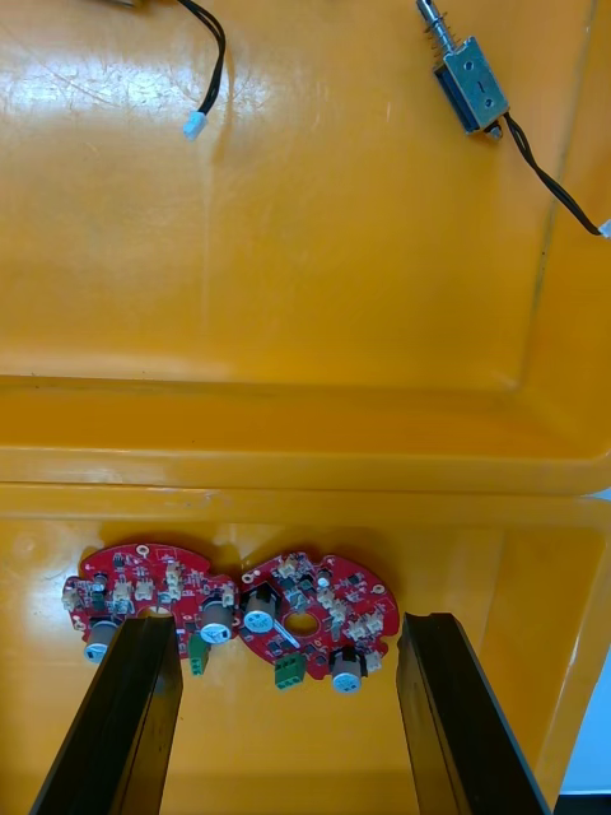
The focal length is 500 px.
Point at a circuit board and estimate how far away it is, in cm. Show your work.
Position in the image: (115, 583)
Edge pixels: (66, 582), (239, 612)
Apparent span = √((239 - 66)² + (612 - 582)²) = 176 px
Real span ≈ 9.1 cm
Depth = focal length × real span / apparent span = 500 × 9.1 / 176 = 25.9 cm
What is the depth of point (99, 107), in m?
0.198
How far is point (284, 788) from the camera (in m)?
0.330
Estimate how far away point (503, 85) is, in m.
0.202
